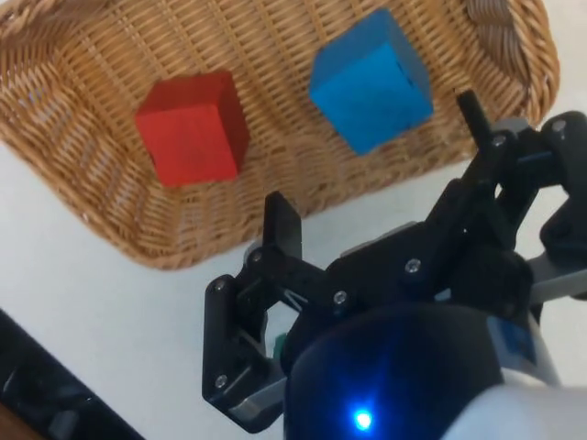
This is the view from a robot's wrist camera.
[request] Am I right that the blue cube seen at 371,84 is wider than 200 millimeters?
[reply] No.
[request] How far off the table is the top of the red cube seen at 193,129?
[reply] 68 millimeters.
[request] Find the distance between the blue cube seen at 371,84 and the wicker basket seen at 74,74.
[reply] 198 millimeters.
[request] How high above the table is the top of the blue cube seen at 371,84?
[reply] 71 millimeters.
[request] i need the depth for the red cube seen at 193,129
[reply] 317 millimeters.
